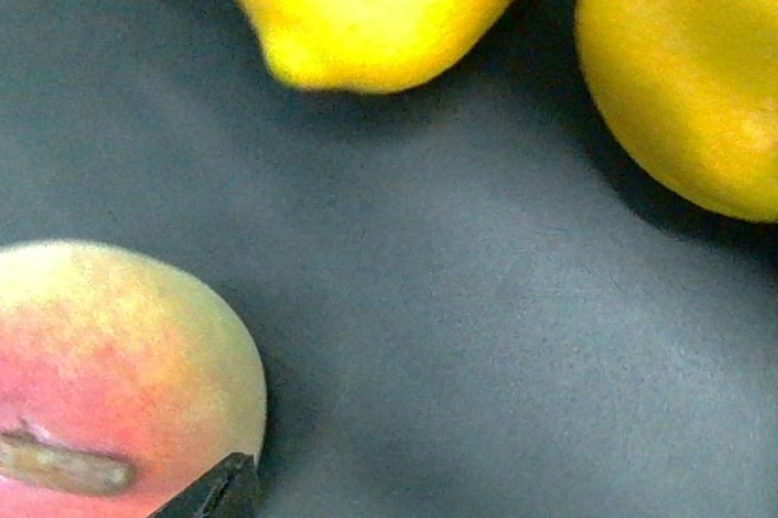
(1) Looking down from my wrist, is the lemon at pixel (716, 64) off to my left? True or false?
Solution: false
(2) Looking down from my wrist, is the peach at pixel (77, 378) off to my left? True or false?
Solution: true
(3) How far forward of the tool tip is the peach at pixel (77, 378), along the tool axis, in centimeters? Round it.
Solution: Around 4 cm forward.
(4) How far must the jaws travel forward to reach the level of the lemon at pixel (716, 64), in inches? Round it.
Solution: 4 in along the approach axis.
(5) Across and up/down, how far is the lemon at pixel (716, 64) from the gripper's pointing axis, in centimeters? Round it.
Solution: Go 4 cm right and 4 cm up.
